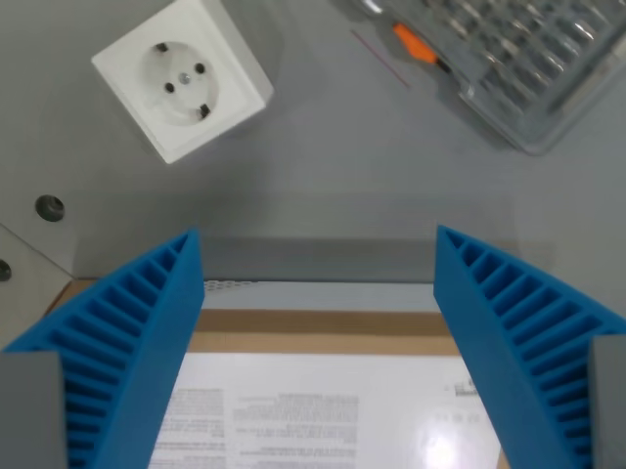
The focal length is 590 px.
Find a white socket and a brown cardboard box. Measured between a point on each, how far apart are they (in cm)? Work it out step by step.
White socket: pixel (183, 72), depth ≈ 30.1 cm
Brown cardboard box: pixel (261, 331), depth ≈ 33.5 cm
Difference in the image plane ≈ 14.1 cm
Depth difference = 33.5 − 30.1 = 3.4 cm
Total distance = √(difference in the image plane² + depth difference²) = √(14.1² + 3.4²) = 14.5 cm
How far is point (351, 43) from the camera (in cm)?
32.5
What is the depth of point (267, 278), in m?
0.39
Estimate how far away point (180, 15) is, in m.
0.28
